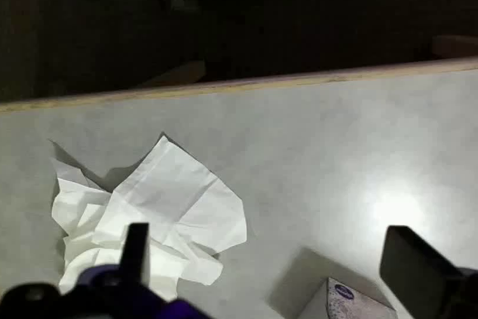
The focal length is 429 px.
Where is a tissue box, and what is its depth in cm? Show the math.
Location: (359, 309)
Edges: (306, 304), (395, 310)
Apparent span = √((395 - 306)² + (310 - 304)²) = 89 px
True span ≈ 12.9 cm
Distance = focal length · true span / apparent span = 429 · 12.9 / 89 = 62.2 cm
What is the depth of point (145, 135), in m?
0.636
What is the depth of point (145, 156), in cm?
64.9
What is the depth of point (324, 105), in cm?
55.8
